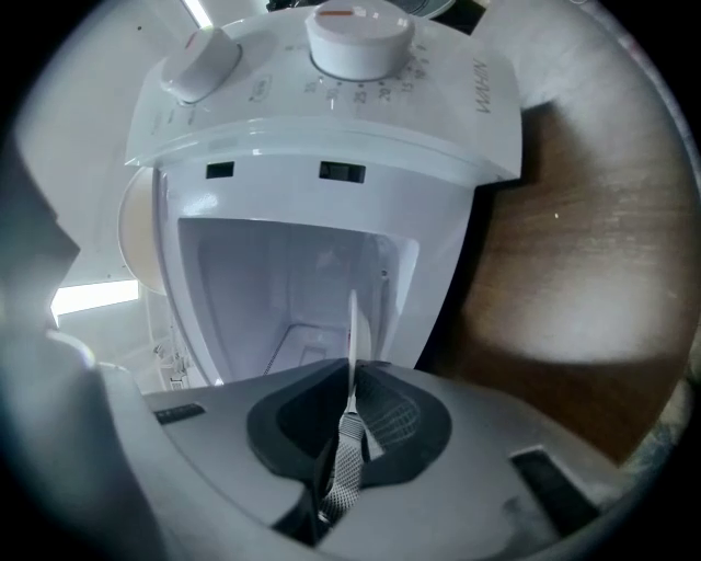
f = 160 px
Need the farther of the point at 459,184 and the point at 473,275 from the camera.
point at 473,275
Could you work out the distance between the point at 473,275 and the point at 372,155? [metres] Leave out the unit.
0.101
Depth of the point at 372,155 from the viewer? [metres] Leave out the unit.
0.074
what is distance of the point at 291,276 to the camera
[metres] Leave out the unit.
0.364
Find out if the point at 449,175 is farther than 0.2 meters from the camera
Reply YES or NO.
NO
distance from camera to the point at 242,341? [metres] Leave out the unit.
0.195
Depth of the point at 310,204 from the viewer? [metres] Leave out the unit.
0.087
